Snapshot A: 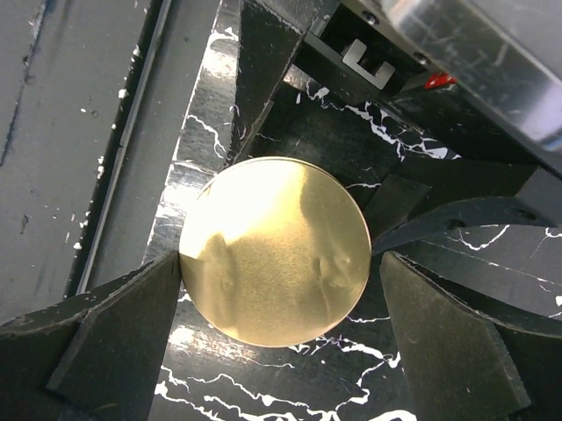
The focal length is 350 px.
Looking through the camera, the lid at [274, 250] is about 14 centimetres away.
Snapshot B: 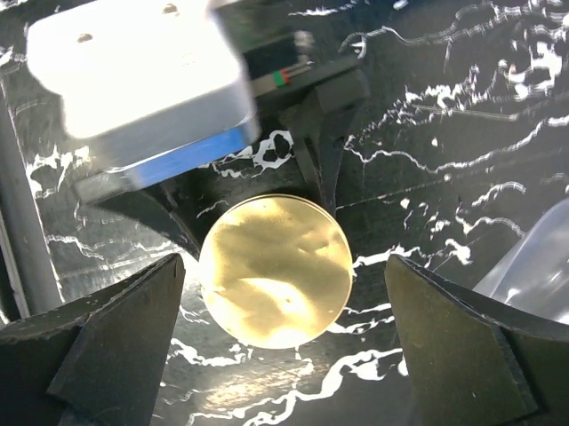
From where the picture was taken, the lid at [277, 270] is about 18 centimetres away.
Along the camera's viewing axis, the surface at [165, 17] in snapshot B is 8 centimetres out.
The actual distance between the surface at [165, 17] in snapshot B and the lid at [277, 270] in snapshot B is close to 13 centimetres.
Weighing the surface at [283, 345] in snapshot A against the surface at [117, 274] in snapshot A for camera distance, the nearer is the surface at [283, 345] in snapshot A.
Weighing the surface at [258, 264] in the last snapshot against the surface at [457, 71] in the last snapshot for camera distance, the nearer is the surface at [258, 264] in the last snapshot.
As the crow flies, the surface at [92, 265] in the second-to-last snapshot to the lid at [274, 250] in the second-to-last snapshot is 15 centimetres.
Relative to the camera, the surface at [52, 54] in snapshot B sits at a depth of 8 centimetres.
